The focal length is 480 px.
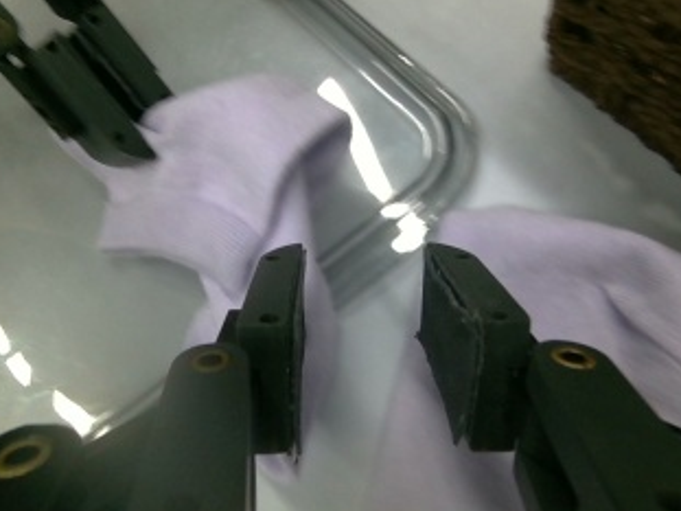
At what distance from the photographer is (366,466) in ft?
0.419

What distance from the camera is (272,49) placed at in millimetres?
184

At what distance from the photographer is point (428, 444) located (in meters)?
0.127

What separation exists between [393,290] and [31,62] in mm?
115

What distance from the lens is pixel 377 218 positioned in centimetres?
15.0

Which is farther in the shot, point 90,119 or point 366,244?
point 366,244

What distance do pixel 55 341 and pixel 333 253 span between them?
101 mm

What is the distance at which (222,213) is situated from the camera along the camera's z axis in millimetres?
105

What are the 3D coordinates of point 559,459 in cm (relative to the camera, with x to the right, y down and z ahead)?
(2.7, 2.5, 5.9)

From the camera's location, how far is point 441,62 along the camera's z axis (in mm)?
167

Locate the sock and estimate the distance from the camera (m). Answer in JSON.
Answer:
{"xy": [603, 288], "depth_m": 0.124}

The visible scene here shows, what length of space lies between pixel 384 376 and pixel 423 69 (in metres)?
0.105

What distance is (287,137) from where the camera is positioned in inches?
3.93

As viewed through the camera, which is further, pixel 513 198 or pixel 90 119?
pixel 513 198

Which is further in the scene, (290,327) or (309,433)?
(309,433)

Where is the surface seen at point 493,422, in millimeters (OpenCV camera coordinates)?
(24, 26, 75)

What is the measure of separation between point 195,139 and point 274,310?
5.5 centimetres

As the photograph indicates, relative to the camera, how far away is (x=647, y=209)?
13.7 cm
